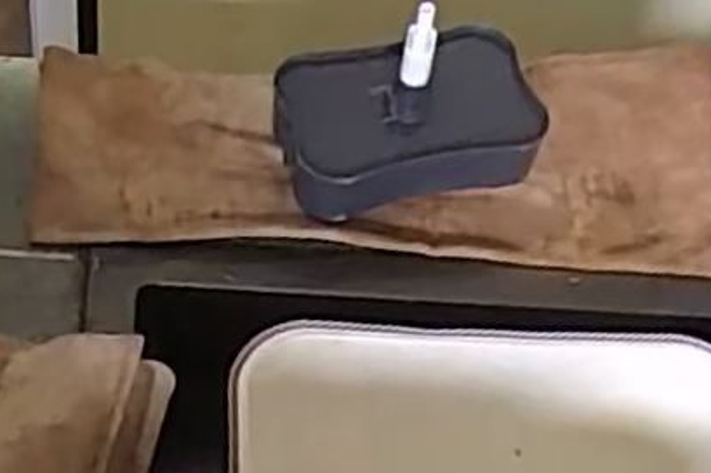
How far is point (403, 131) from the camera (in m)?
0.612
